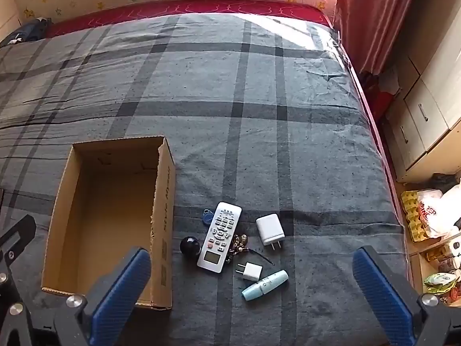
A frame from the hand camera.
> Which is closest to the camera between the plug at (250, 272) and the box at (115, 195)?
plug
> how wide would u say the white remote at (219, 236) is
Give it in centimeters. Number only.
4.7
